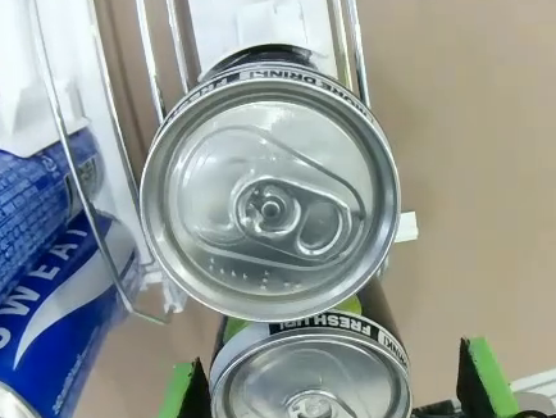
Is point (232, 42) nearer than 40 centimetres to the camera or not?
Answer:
yes
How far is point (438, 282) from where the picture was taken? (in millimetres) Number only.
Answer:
270
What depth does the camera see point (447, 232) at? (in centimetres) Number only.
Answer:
25.7
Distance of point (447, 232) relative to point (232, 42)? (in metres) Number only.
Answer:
0.160
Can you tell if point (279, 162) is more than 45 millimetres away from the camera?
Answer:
yes
